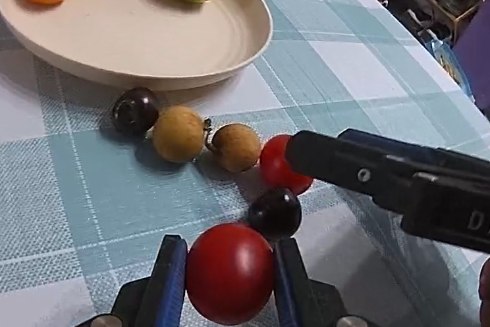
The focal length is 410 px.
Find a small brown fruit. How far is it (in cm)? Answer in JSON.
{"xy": [180, 127], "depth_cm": 24.2}
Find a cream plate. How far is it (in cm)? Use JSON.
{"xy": [121, 32], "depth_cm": 32.5}
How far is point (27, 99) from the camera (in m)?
0.25
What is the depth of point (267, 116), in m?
0.33
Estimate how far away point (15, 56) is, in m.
0.27
